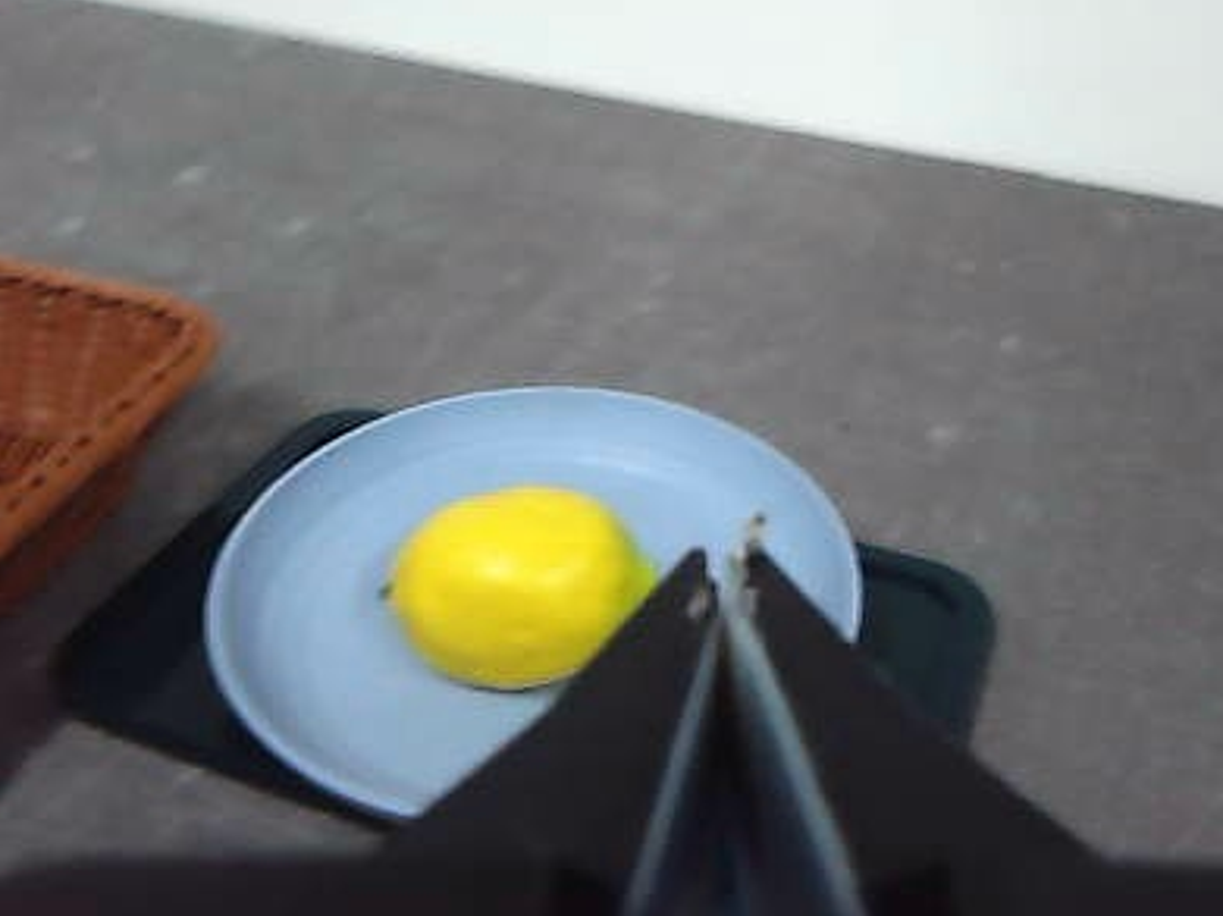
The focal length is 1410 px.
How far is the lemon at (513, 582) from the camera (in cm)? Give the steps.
True size ≈ 6.7 cm
Edges: (432, 665), (596, 500)
Size in pixels = √((596 − 432)² + (665 − 500)²) = 233 px
Depth = focal length × true size / size in pixels = 1410 × 6.7 / 233 = 40.5 cm
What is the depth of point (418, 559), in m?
0.412
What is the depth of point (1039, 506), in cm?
53.6
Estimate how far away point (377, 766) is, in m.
0.396
